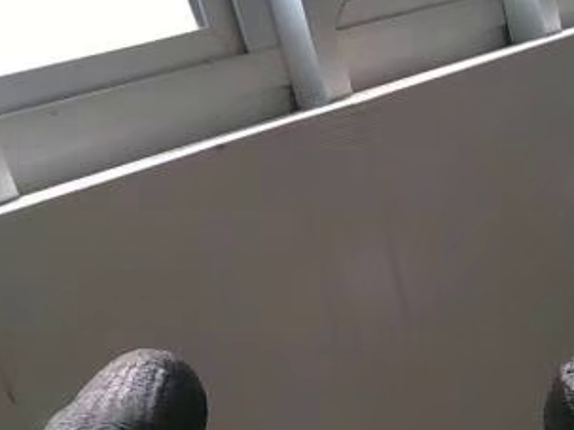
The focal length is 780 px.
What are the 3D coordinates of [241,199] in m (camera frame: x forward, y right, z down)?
(0.355, -0.020, -0.006)

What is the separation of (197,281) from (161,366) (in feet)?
0.81

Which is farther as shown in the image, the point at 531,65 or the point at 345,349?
the point at 531,65

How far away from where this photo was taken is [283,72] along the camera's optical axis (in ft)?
1.52

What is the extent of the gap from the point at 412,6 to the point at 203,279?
274 mm

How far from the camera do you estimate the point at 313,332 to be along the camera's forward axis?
14.71 inches

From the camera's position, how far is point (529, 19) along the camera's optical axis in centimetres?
55.2

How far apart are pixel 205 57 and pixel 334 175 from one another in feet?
0.38

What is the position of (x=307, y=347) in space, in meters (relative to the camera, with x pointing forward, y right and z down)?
(0.372, 0.010, 0.065)

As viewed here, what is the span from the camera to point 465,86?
431mm

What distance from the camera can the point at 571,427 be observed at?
0.293 ft

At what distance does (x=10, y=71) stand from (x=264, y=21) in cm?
14.4

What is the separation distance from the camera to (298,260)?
14.56 inches

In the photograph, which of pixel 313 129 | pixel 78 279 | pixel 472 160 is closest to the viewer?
pixel 78 279

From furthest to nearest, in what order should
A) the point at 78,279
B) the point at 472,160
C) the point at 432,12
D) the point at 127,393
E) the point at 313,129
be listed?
1. the point at 432,12
2. the point at 472,160
3. the point at 313,129
4. the point at 78,279
5. the point at 127,393

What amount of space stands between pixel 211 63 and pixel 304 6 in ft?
0.20

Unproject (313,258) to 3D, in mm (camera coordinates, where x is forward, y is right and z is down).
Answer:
(375, 13, 22)

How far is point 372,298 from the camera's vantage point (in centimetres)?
39.4

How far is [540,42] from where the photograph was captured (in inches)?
18.36

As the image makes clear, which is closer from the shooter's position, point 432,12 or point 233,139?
point 233,139

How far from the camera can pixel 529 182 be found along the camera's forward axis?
0.46 metres

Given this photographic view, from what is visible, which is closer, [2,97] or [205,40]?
[2,97]
